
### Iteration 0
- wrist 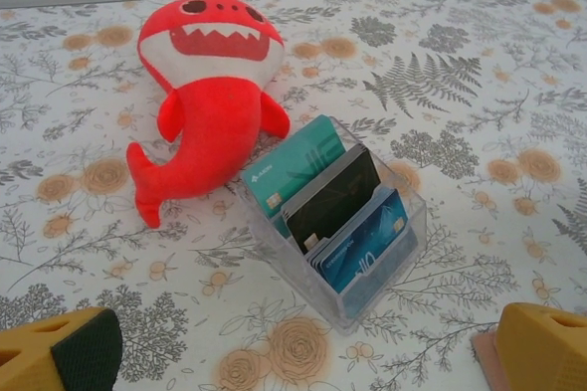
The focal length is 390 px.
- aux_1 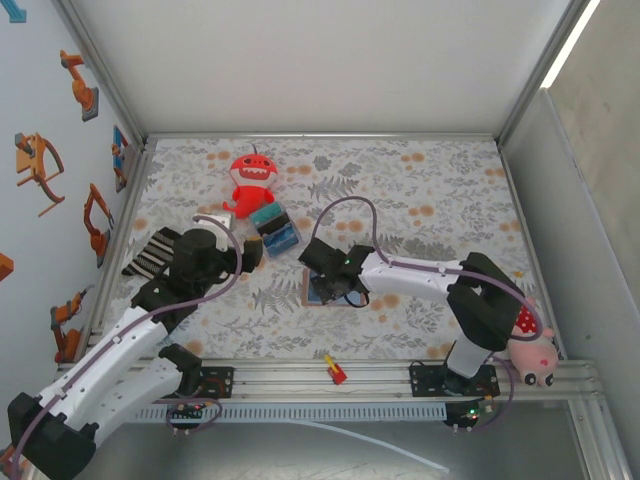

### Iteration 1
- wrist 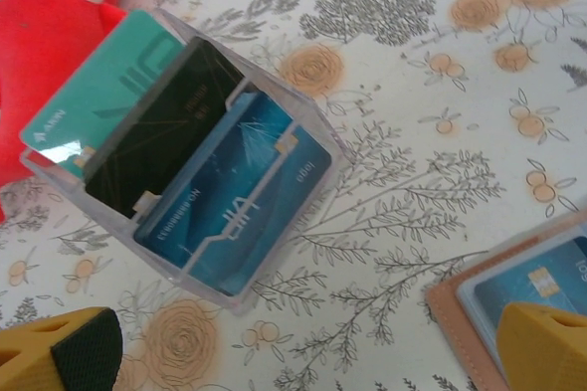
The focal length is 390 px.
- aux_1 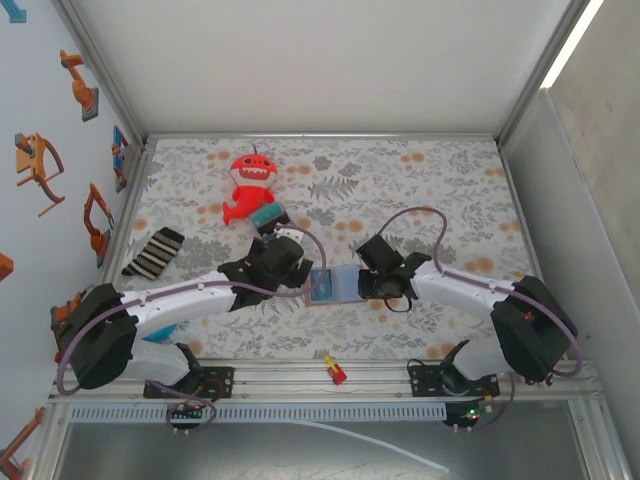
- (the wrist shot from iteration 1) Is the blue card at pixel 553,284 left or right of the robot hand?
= right
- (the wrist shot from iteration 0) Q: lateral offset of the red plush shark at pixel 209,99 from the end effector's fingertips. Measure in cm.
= left: 7.7
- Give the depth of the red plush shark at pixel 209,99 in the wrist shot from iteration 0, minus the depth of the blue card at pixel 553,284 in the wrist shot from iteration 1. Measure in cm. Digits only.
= 15.2
